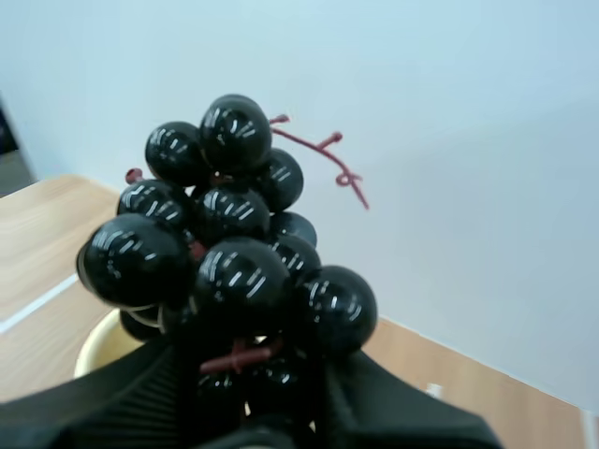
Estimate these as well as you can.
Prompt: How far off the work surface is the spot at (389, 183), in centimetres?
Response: ~17.8 cm

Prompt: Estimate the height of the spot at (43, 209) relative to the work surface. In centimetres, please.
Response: ~0.0 cm

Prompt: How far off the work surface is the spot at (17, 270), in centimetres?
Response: ~0.0 cm

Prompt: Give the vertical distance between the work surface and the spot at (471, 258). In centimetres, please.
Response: ~13.3 cm

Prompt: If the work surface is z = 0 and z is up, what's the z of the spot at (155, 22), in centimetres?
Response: ~26.2 cm

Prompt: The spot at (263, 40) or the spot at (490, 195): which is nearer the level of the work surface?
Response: the spot at (490, 195)

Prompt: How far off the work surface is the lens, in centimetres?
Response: ~37.1 cm

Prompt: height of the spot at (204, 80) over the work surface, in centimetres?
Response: ~21.4 cm

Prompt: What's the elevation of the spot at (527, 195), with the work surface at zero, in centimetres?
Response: ~21.9 cm

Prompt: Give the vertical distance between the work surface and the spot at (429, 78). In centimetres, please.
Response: ~28.6 cm

